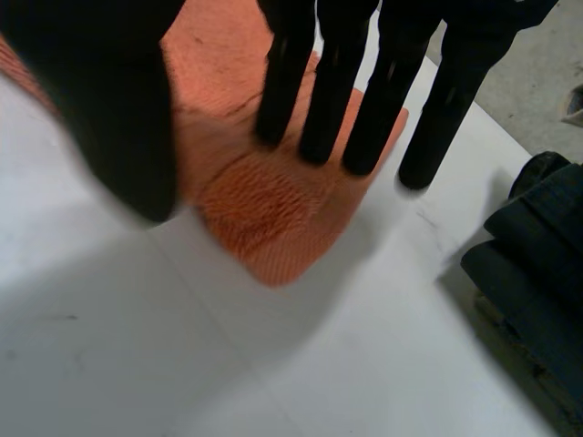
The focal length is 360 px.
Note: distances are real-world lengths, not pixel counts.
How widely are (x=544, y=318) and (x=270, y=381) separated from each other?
0.398 feet

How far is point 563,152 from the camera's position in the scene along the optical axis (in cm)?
48.6

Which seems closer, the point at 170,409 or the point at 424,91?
the point at 170,409

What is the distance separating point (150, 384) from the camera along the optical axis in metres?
0.10

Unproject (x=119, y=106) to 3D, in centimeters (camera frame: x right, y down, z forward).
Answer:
(-2.9, -1.9, 6.2)

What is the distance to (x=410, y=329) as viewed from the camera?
6.31 inches

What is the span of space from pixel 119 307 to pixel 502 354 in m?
0.18

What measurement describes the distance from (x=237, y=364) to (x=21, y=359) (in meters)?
0.06

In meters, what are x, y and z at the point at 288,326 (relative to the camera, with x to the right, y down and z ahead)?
(0.000, 0.040, 0.130)

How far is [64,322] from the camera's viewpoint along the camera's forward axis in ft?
0.31

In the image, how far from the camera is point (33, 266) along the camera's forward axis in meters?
0.10

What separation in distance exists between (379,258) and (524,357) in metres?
0.10

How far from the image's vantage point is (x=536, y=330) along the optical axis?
5.96 inches

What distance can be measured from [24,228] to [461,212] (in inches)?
9.94

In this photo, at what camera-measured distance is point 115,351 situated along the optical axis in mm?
98

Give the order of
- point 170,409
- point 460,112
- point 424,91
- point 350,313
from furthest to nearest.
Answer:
point 424,91, point 350,313, point 460,112, point 170,409

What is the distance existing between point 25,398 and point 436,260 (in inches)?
7.48

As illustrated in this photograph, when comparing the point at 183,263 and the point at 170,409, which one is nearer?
the point at 170,409

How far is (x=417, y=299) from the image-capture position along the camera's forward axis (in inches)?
6.89

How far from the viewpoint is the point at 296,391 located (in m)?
0.12

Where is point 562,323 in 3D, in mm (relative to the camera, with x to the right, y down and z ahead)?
(116, 46, 150)

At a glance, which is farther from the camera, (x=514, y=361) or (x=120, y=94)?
(x=514, y=361)

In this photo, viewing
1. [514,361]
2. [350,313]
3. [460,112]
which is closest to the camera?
[460,112]
